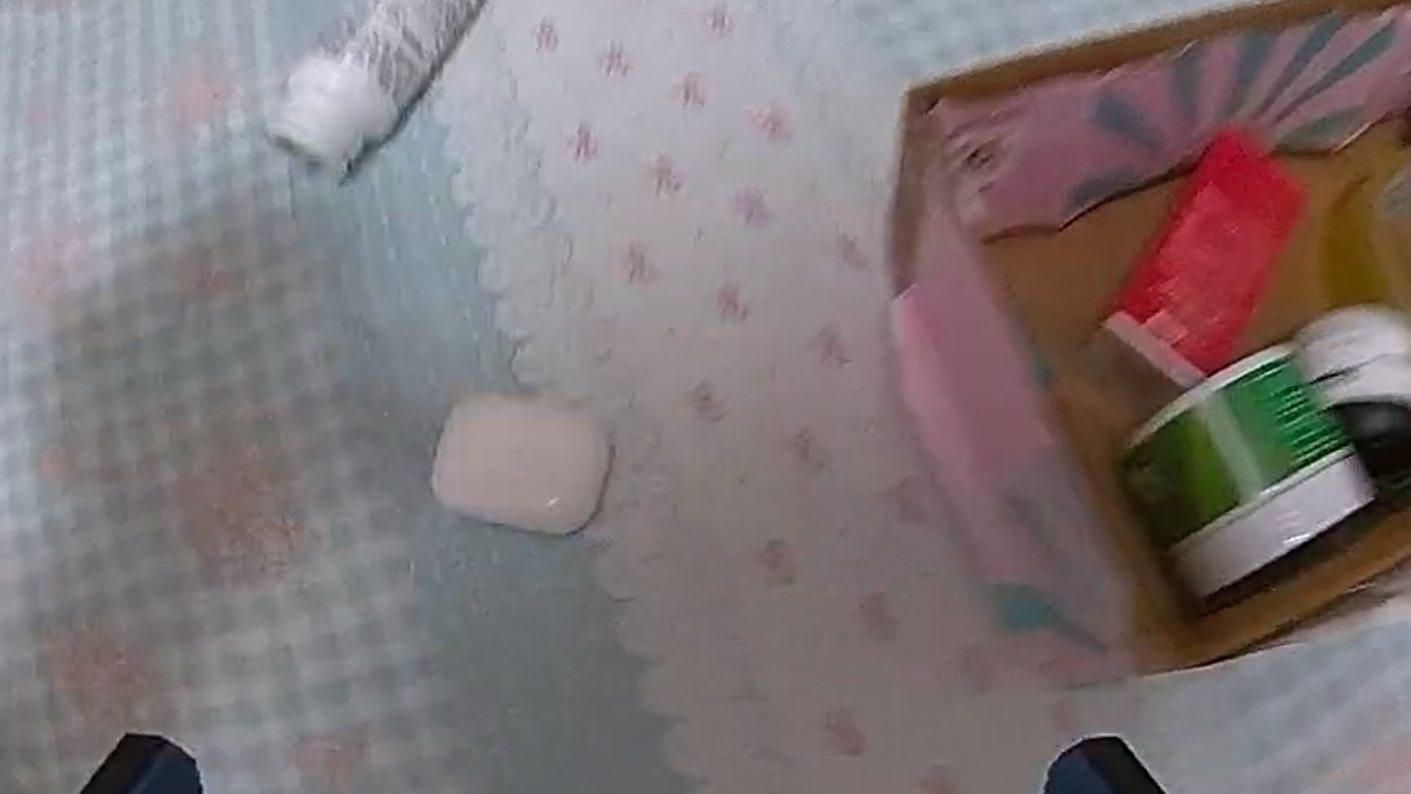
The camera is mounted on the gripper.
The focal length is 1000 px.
Operator: what is distance of the object at pixel 1217,248 to the camera
Robot: 274 millimetres
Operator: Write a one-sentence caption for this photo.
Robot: A rounded pale object lies on a patterned cloth beside an open box of assorted items.
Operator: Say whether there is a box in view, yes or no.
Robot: Yes, there is.
Operator: How far does the camera sit from the small black-and-white jar at pixel 1372,370?
Robot: 242 millimetres
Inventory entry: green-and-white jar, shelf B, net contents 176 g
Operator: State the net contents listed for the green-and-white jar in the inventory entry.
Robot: The net contents are listed as 176 g.
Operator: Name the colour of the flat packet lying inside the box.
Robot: Red
